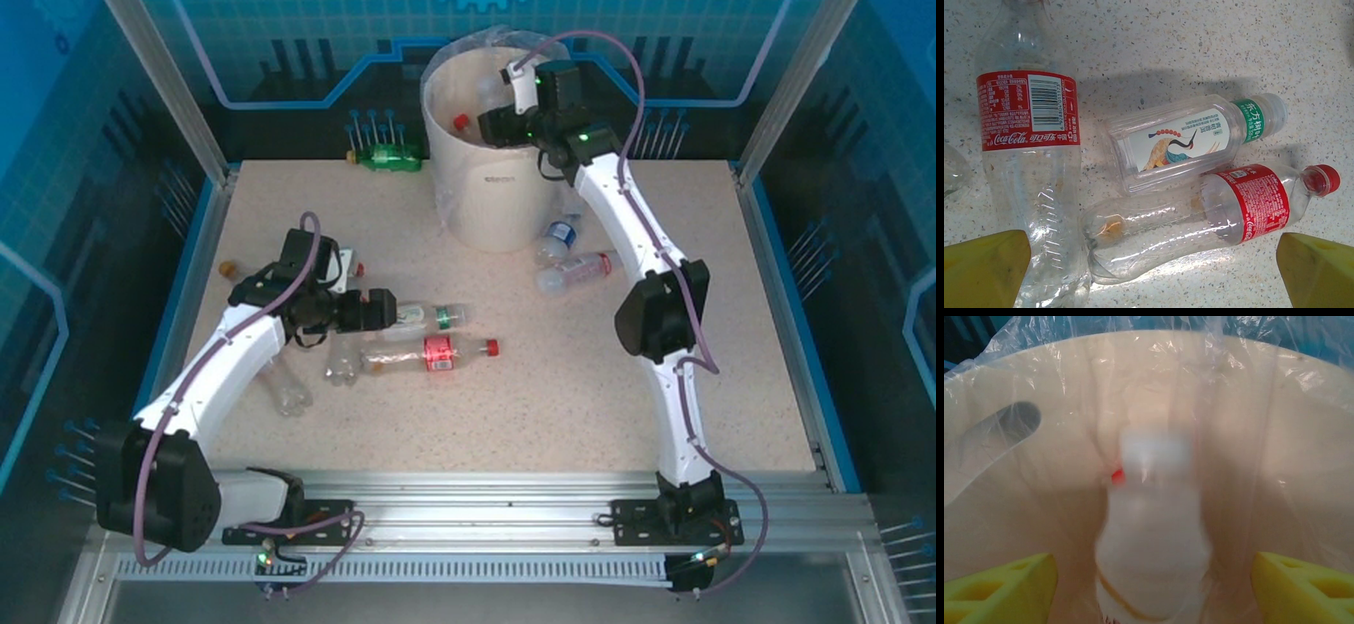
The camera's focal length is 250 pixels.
1. What distance separates pixel (1323, 416) from the camera?
(A) 14 cm
(B) 22 cm
(A) 14 cm
2. What's the range from the camera to pixel (1272, 586)?
(A) 8 cm
(B) 5 cm
(A) 8 cm
3. So which is further, pixel (1312, 377) or pixel (1010, 485)?
(A) pixel (1312, 377)
(B) pixel (1010, 485)
(B) pixel (1010, 485)
4. Give me the depth of pixel (1118, 431).
(A) 205 cm
(B) 20 cm
(C) 43 cm
(D) 94 cm
(B) 20 cm
